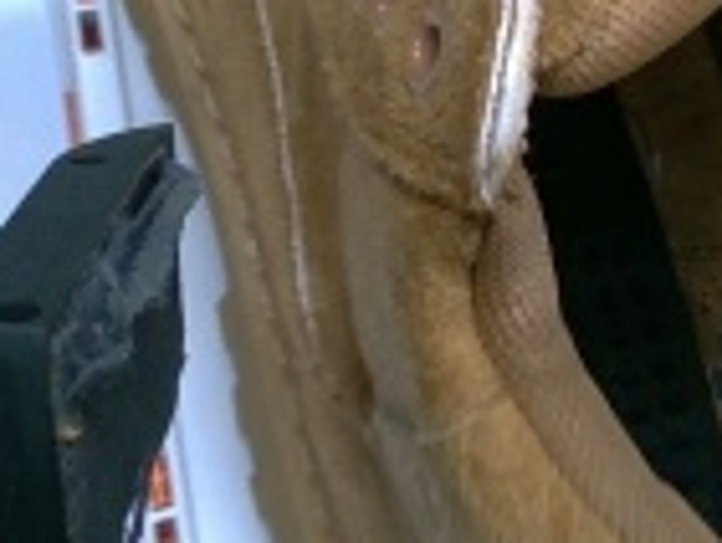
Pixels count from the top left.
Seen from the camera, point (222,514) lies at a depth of 0.234 m.
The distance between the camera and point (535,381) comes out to 0.113 m.
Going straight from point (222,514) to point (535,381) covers 0.135 m.
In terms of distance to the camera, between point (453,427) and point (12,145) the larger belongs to point (12,145).
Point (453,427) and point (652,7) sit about 0.048 m from each other.
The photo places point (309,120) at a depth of 0.181 m.
